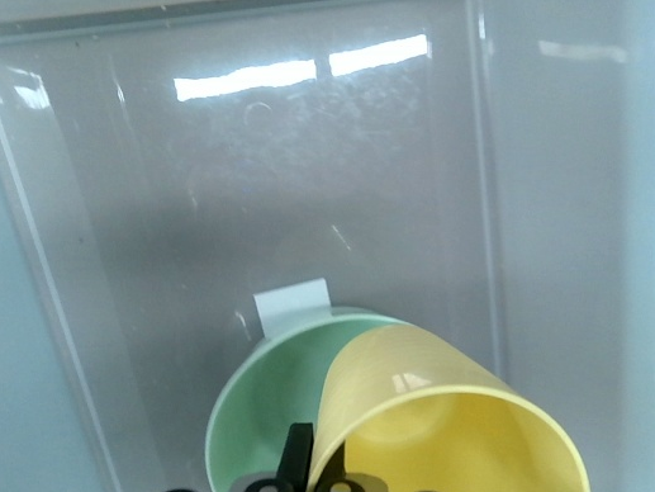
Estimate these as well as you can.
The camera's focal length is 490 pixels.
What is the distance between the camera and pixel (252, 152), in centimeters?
22.3 cm
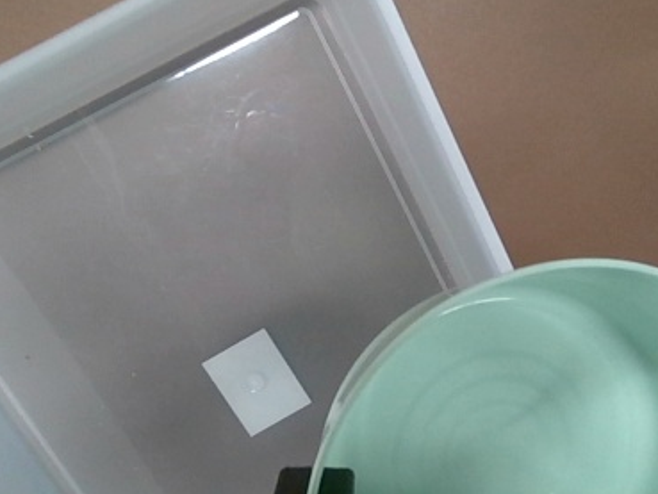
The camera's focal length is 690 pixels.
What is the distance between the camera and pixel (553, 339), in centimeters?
18.4 cm
